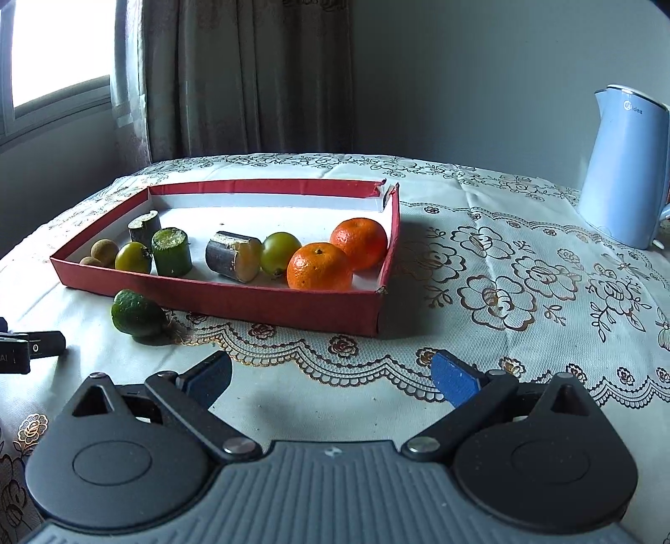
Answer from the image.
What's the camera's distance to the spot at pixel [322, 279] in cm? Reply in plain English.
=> Roughly 19.4 cm.
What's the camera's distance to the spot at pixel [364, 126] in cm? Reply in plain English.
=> Roughly 118.8 cm.
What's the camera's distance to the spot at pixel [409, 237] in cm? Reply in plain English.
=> Roughly 29.5 cm.
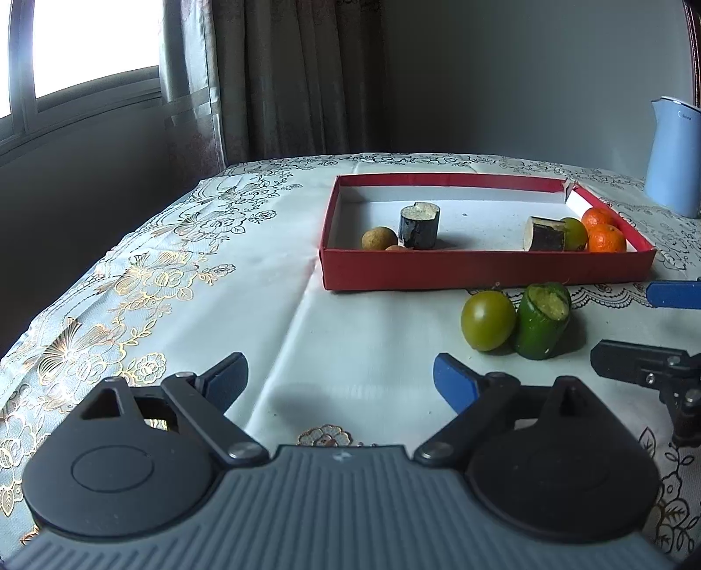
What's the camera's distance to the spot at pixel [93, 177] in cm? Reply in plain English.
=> Roughly 56.4 cm.
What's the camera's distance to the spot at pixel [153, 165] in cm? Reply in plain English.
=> Roughly 68.2 cm.
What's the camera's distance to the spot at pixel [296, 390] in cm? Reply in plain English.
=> Roughly 16.5 cm.
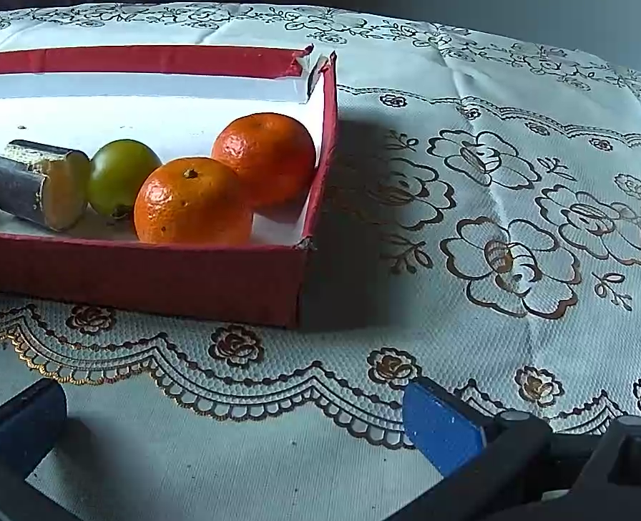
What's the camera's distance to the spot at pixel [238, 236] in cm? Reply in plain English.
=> Roughly 18.8 cm.
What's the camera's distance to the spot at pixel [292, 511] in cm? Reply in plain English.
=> Roughly 13.1 cm.
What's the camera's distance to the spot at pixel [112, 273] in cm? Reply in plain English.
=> Roughly 16.3 cm.
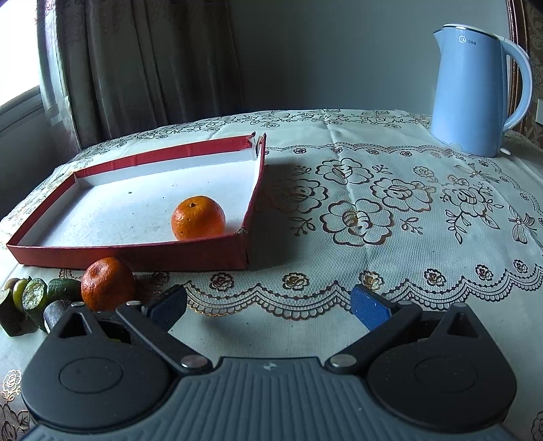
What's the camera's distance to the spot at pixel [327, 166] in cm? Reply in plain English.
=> Roughly 30.0 cm.
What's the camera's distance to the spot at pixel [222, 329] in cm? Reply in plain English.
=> Roughly 14.6 cm.
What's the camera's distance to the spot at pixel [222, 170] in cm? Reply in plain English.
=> Roughly 30.9 cm.
